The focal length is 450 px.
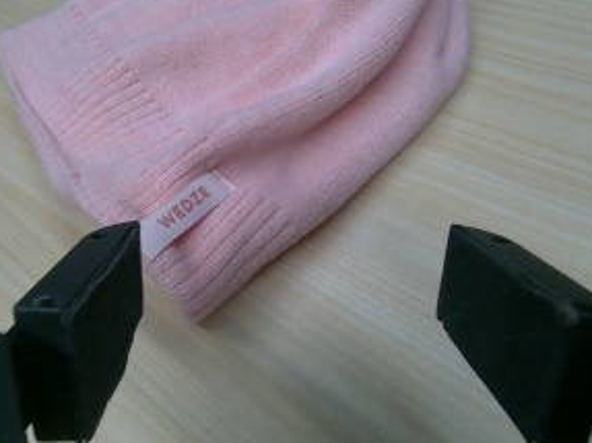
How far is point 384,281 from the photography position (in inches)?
5.87

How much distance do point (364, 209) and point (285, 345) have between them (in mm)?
56

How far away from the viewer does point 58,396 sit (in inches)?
2.49

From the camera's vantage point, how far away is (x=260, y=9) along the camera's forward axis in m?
0.183

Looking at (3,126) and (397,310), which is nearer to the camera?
(397,310)

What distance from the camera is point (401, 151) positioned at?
17.6 centimetres

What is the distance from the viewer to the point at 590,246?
150 millimetres

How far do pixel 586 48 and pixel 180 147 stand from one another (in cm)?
17.2

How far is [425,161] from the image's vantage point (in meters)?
0.172

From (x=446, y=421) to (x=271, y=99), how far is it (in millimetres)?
111

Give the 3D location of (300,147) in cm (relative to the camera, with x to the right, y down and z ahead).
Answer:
(0.1, -2.6, 15.8)

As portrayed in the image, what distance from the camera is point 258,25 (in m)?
0.178

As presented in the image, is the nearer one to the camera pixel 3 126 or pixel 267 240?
pixel 267 240

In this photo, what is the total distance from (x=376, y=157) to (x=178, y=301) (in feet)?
0.284

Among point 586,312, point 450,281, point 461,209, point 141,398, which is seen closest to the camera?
point 586,312

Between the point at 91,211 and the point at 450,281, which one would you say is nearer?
the point at 450,281

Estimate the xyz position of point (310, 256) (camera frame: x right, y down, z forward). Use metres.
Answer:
(0.005, 0.012, 0.156)

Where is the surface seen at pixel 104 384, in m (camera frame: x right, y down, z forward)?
(-0.032, 0.027, 0.072)

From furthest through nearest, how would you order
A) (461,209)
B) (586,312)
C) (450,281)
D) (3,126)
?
1. (3,126)
2. (461,209)
3. (450,281)
4. (586,312)

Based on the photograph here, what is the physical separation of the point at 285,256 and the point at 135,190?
2.19 inches

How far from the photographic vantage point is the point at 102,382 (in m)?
0.072

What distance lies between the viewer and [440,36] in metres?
0.185

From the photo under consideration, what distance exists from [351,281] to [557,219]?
0.230 ft
